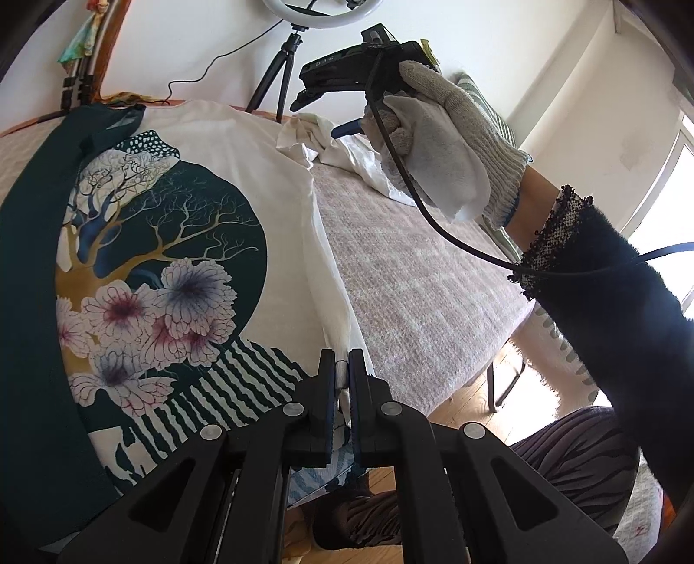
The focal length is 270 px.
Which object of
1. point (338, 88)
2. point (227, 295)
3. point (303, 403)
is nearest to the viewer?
point (303, 403)

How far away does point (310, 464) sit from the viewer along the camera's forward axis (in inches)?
2.56

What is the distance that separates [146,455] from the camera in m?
0.077

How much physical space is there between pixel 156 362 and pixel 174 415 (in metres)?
0.029

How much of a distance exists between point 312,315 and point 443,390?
0.121 m

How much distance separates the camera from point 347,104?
604 millimetres

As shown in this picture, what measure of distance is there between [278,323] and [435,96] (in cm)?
19.8

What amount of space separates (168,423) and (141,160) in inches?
10.03

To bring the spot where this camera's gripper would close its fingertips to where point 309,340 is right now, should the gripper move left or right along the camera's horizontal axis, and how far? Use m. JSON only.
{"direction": "left", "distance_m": 0.020}

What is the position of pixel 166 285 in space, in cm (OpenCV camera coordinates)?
(-10.7, -0.1, 13.8)

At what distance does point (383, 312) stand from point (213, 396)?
146mm

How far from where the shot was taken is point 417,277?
0.283 m

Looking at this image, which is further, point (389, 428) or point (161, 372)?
point (161, 372)

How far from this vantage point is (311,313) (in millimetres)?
180

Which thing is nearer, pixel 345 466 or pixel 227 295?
pixel 345 466

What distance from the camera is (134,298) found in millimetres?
121

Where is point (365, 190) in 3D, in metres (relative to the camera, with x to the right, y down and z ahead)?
(0.035, -0.145, 0.381)

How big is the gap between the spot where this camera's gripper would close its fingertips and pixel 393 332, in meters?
0.087

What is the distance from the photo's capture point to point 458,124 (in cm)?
14.7

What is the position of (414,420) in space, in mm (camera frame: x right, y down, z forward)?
(22, 40, 71)

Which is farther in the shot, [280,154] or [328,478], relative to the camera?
[280,154]

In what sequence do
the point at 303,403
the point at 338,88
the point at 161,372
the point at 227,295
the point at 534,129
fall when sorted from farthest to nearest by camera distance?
the point at 534,129 → the point at 338,88 → the point at 227,295 → the point at 161,372 → the point at 303,403

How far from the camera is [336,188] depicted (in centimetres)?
34.2

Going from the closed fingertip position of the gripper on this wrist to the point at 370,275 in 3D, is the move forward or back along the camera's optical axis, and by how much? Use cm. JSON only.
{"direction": "forward", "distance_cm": 11.2}

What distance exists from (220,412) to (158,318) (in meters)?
0.063

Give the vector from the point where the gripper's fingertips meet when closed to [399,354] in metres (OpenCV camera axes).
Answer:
(0.044, 0.016, 0.066)

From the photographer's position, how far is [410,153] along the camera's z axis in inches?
6.67
